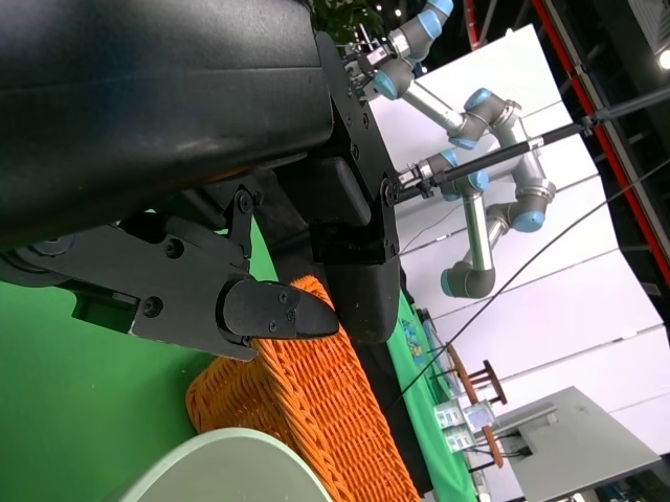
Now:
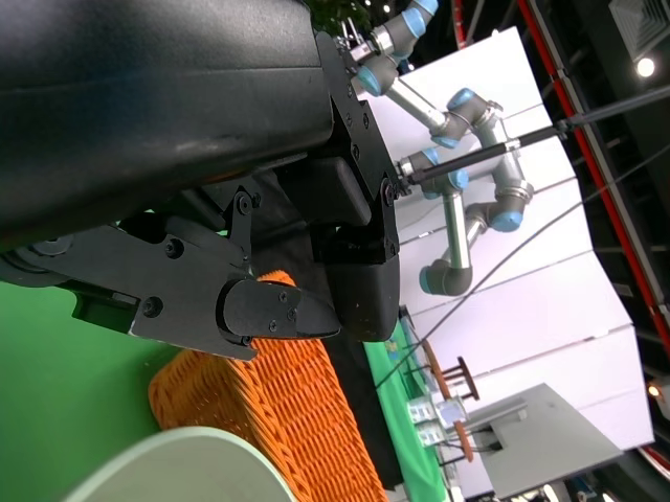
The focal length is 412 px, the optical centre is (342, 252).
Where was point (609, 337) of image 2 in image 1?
[639, 338]
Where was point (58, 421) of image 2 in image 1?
[103, 429]
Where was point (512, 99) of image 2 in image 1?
[531, 98]
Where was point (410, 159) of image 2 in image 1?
[429, 161]
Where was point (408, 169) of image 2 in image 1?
[427, 172]
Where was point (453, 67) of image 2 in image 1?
[468, 68]
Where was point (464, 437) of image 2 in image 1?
[493, 442]
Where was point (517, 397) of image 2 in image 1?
[546, 401]
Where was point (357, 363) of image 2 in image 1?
[383, 368]
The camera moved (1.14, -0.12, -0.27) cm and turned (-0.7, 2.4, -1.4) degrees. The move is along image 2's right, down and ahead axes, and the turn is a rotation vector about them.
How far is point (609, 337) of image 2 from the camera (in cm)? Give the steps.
Same point in image 1: (639, 338)
Lens distortion: small
Corrected for the turn = (639, 338) rotated by (0.7, -2.4, 1.4) degrees = (611, 337)
Disparity in x = 611 - 609 = 2 px, too small to triangulate
Estimated depth ≈ 197.3 cm
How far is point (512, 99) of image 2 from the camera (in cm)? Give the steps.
Same point in image 1: (531, 98)
Lens distortion: small
Corrected for the turn = (531, 98) rotated by (0.7, -2.4, 1.4) degrees = (515, 100)
Disparity in x = 515 - 512 = 3 px, too small to triangulate
Estimated depth ≈ 191.0 cm
